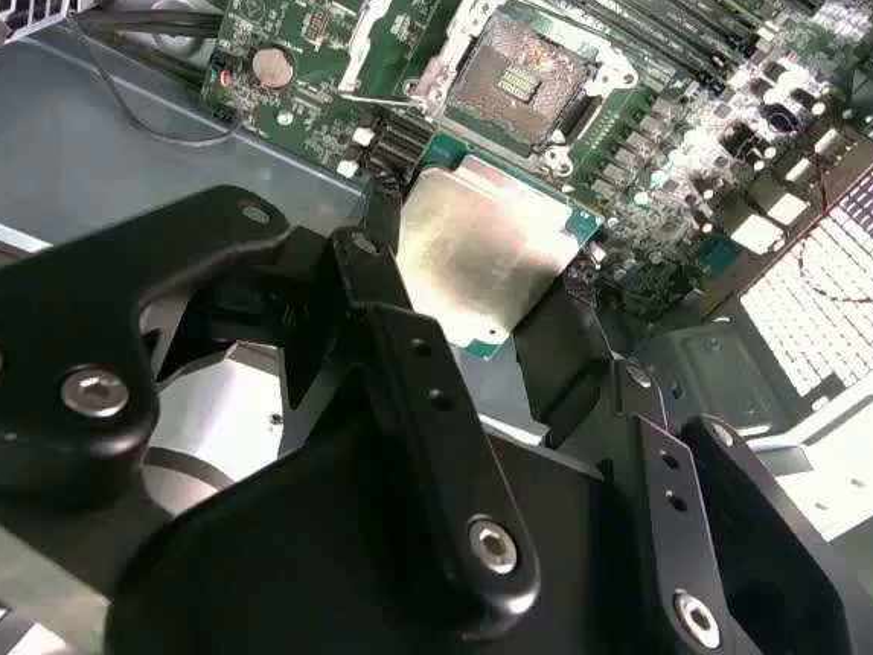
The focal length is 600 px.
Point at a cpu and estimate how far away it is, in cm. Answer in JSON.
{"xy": [485, 250], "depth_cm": 14.9}
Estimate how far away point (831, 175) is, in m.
0.309
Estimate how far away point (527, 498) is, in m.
0.083
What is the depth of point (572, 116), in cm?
31.4
